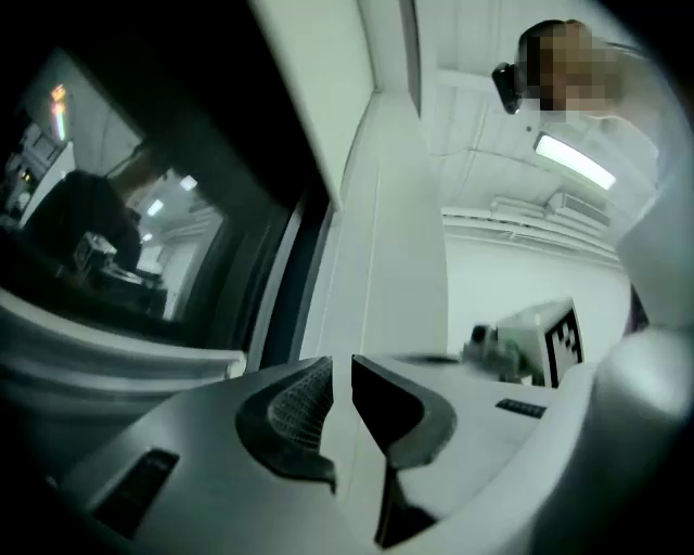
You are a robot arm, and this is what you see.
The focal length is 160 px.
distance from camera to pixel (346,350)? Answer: 24.9 cm
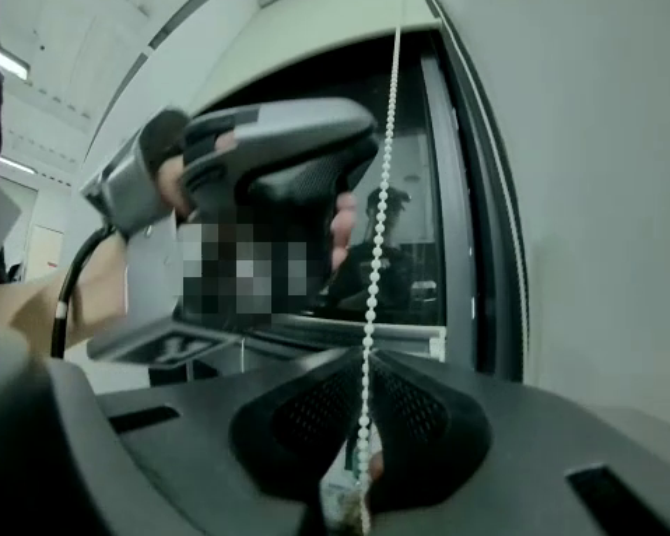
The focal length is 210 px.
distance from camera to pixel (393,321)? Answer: 27.3 cm
